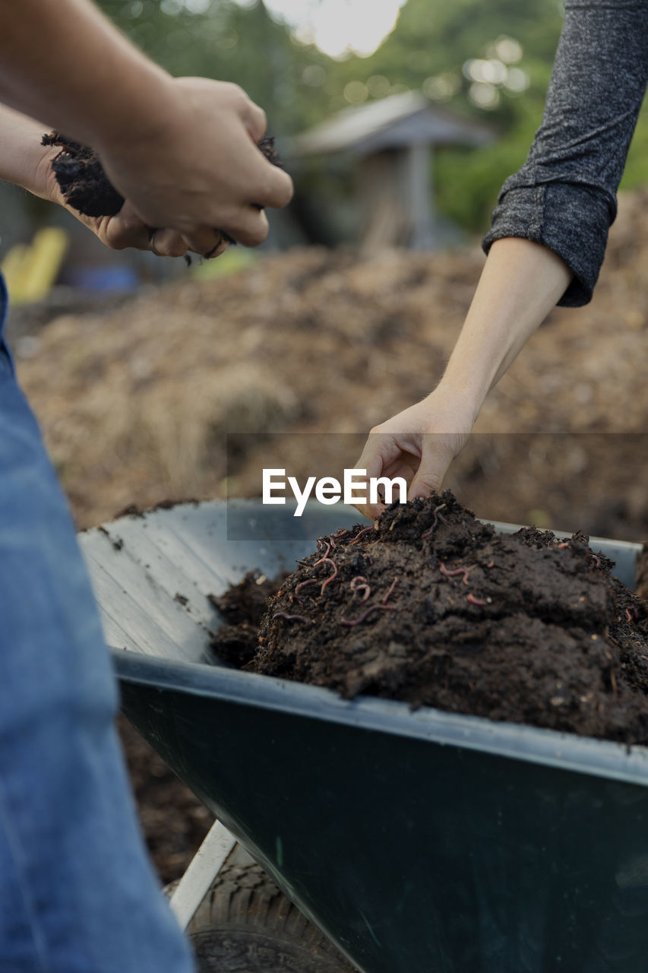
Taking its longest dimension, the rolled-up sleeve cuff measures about 0.126 m.
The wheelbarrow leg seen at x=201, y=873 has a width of 0.029 m.
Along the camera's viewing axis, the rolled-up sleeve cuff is 1.117 m out.
